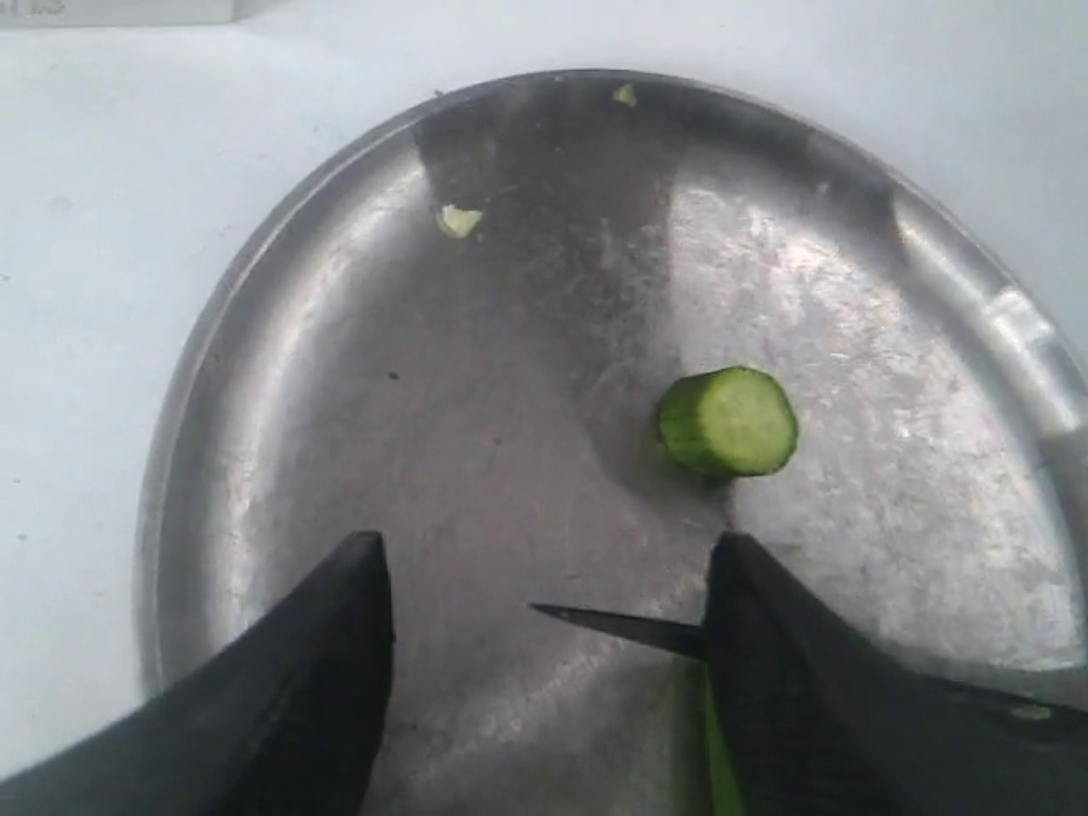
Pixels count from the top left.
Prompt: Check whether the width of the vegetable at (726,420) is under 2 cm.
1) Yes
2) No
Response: 2

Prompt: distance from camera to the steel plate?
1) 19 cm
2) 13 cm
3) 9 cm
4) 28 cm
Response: 1

